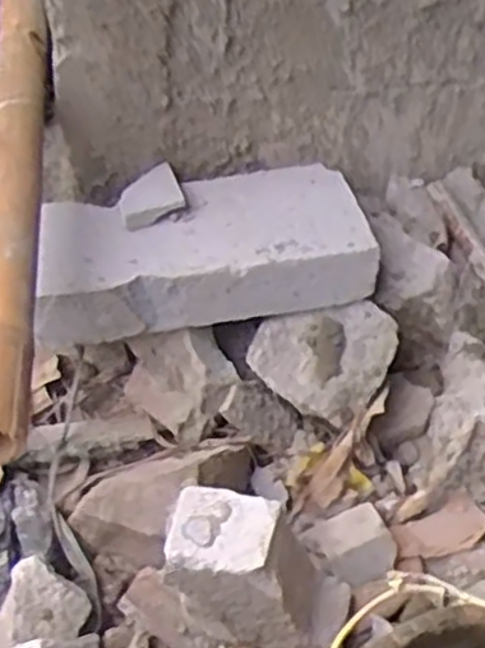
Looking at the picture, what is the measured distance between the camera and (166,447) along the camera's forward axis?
94.4 cm

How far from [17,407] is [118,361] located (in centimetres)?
33.3

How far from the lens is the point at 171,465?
87.3 cm

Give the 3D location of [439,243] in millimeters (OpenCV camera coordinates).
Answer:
(243, -98, 1074)

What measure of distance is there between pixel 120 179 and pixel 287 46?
24.9 centimetres

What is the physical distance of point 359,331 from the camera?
980mm

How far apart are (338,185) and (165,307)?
25.7cm

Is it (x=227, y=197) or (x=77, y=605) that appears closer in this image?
(x=77, y=605)

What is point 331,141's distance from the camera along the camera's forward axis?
105.8 centimetres

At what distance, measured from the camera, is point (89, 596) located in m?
0.865

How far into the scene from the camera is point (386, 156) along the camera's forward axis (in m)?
1.095

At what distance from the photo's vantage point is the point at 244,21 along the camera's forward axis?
2.988ft

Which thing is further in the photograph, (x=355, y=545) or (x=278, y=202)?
(x=278, y=202)

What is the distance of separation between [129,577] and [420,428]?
387 millimetres

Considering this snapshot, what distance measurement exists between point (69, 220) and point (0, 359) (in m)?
0.316

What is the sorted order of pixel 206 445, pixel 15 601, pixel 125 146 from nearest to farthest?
pixel 15 601 < pixel 206 445 < pixel 125 146

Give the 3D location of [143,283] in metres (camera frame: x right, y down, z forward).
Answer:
(-0.105, -0.042, 0.910)

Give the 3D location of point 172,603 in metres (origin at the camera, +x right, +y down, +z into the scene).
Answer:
(-0.071, 0.287, 0.860)

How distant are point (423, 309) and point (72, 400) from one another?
16.84 inches

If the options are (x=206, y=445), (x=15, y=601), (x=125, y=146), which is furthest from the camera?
(x=125, y=146)

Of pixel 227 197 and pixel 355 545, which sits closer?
pixel 355 545

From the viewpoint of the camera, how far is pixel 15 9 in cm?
98.6

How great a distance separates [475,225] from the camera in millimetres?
1041
